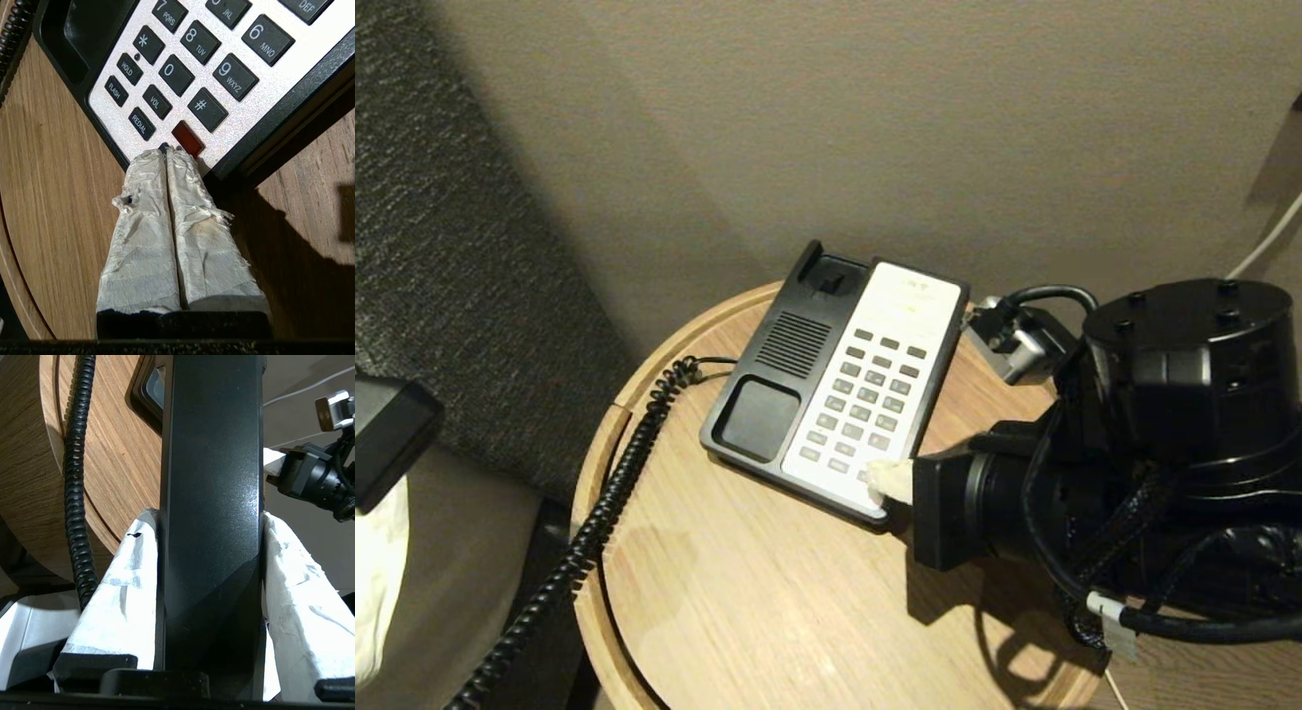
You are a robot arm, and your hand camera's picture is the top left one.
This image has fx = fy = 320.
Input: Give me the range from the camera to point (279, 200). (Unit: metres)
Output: Estimated at 0.151 metres.
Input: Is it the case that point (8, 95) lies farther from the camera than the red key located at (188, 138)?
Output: Yes.
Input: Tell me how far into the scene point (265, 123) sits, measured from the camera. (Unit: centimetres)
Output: It's roughly 11.5 centimetres from the lens.
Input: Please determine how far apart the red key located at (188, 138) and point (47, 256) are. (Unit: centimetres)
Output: 16.4 centimetres
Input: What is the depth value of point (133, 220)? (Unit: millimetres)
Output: Roughly 89 millimetres.
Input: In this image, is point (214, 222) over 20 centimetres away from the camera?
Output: No.
